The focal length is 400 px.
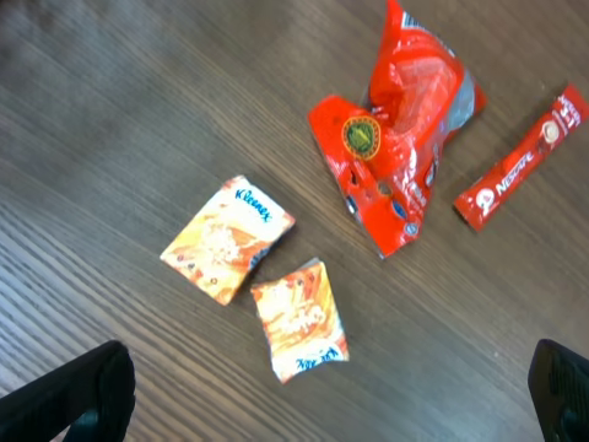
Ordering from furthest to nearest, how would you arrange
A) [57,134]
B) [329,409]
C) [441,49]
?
[329,409], [57,134], [441,49]

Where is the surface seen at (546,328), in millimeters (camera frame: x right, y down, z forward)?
(219, 93, 324)

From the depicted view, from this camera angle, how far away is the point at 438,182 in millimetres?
308

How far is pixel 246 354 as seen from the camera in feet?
0.95

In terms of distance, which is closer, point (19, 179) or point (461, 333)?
point (19, 179)

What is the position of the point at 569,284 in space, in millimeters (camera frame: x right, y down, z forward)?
(243, 56, 327)

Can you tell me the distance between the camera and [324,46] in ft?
0.97

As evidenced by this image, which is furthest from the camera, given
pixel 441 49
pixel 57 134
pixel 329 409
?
pixel 329 409

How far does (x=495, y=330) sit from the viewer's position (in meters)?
0.32

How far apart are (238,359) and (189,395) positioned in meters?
0.04

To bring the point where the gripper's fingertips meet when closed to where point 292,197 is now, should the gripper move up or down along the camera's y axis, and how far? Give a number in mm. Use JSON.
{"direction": "up", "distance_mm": 51}

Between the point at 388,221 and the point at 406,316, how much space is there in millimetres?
89

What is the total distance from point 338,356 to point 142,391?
0.14 m

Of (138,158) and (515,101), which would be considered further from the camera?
(515,101)

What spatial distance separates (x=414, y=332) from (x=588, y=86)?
0.27 m

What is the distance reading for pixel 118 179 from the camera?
27.6cm

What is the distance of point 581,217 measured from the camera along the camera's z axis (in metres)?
0.33

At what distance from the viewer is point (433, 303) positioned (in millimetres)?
309

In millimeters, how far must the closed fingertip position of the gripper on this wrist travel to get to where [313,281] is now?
167

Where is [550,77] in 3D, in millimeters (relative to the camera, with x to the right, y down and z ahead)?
(221, -124, 322)

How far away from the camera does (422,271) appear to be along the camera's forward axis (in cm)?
30.7

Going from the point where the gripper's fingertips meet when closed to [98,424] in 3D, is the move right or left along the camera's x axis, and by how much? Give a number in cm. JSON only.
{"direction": "left", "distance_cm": 5.0}

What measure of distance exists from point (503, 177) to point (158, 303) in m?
0.28

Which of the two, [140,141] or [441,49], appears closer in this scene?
[441,49]

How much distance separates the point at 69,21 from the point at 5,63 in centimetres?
4.7

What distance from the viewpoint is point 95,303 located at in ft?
0.90

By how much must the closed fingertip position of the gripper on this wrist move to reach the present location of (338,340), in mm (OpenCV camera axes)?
(22, 47, 173)
